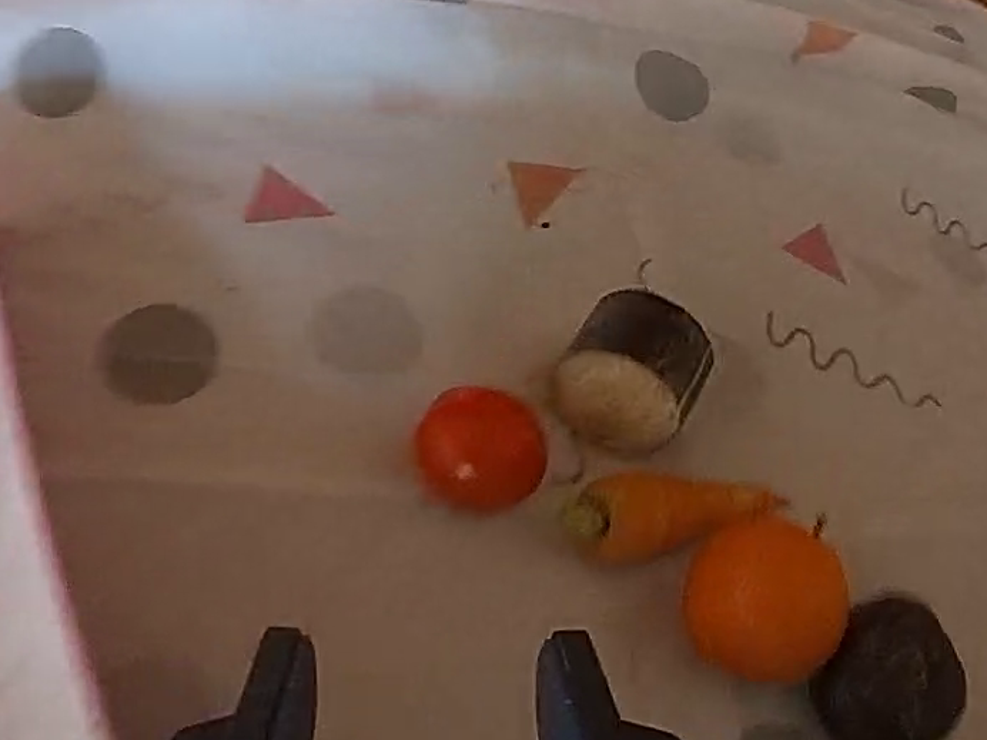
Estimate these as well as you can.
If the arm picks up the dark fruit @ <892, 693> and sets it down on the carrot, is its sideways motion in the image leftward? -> yes
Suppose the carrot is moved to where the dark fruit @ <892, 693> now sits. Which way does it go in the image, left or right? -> right
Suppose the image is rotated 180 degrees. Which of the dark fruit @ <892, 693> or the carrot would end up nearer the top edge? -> the dark fruit
